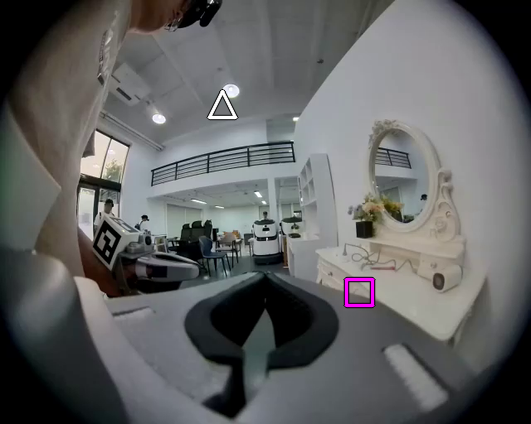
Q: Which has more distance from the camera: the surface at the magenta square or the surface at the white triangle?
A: The surface at the white triangle.
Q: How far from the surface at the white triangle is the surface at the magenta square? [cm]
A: Approx. 587 cm.
